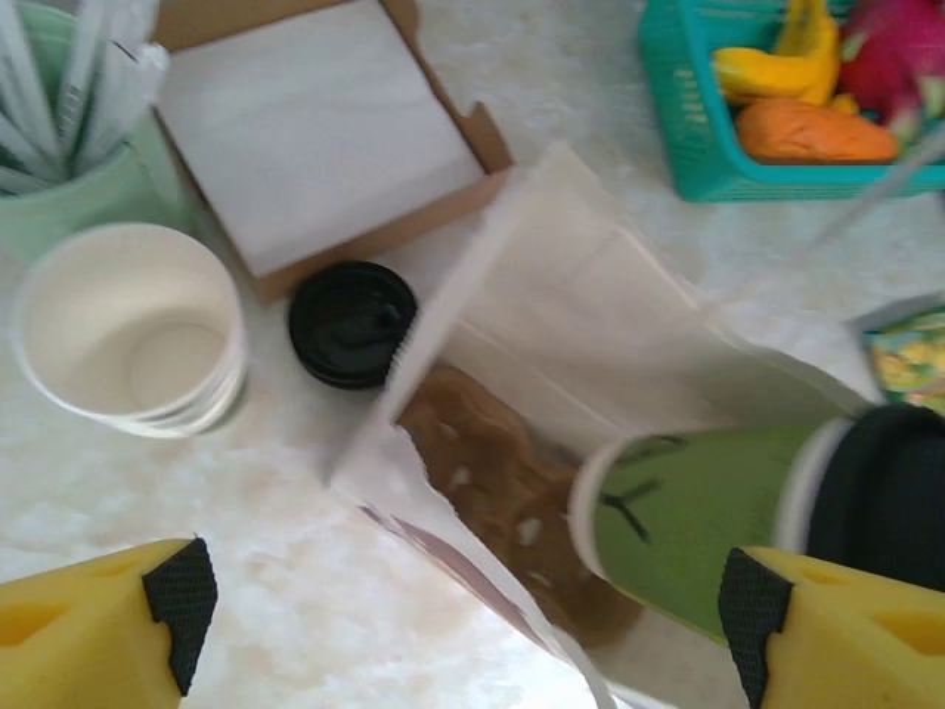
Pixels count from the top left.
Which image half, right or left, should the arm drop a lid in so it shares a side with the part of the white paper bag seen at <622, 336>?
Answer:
right
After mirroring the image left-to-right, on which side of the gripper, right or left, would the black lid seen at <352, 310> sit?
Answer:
right
